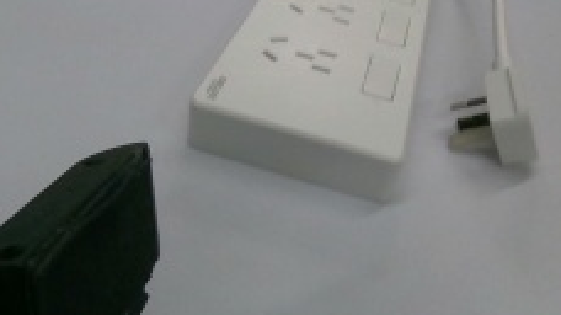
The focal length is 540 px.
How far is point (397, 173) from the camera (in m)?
0.206
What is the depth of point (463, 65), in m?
0.303
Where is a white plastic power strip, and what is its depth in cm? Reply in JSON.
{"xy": [301, 102], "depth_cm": 21.6}
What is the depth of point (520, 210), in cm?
22.8
